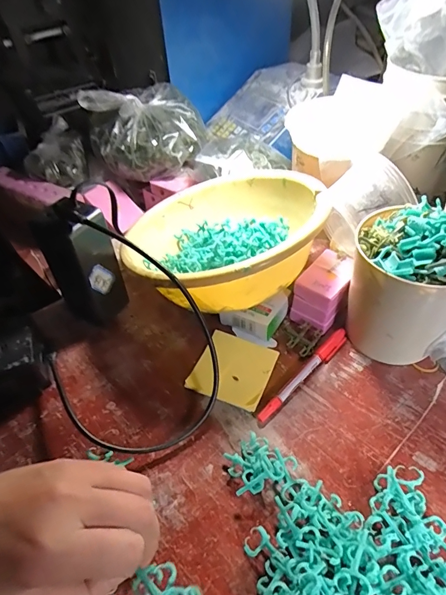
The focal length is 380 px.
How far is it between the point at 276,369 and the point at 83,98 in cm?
43.0

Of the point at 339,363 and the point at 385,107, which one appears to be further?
the point at 385,107

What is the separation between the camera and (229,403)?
0.358 meters

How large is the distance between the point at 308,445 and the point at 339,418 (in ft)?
0.136

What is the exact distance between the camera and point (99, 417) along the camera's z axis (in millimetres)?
359

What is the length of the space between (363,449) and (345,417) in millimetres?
33

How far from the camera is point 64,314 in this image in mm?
459

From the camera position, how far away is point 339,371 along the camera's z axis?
1.264 ft

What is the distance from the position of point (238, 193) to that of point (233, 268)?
0.213 meters

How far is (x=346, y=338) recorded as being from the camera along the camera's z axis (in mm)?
411

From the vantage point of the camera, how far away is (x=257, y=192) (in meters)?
0.502

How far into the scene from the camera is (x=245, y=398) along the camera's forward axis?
1.184ft

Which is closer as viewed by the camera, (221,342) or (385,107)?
(221,342)

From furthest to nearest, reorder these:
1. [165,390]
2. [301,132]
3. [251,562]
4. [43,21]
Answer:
[43,21] > [301,132] > [165,390] > [251,562]

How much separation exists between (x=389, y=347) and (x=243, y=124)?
436 millimetres

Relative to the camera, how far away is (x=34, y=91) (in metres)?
0.666

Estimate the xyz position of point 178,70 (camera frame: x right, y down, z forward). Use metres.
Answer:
(-0.066, -0.340, 0.611)

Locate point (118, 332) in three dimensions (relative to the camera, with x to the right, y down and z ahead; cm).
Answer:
(-11.9, 4.2, 43.6)

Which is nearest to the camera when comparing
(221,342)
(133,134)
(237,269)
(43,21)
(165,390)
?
(237,269)

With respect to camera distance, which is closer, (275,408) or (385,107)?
(275,408)

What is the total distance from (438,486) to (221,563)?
0.185 meters

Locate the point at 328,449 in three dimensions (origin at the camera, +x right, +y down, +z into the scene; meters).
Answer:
(0.094, 0.135, 0.326)

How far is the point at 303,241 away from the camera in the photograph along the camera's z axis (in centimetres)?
34.7
